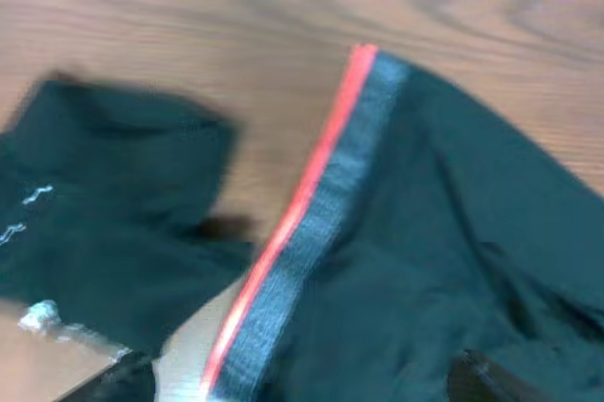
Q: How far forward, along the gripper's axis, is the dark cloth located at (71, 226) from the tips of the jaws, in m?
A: Approximately 0.200 metres
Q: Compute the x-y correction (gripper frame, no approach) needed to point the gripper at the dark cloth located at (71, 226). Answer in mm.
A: Left: 171 millimetres; down: 59 millimetres
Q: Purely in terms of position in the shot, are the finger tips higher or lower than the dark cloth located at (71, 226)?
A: Lower
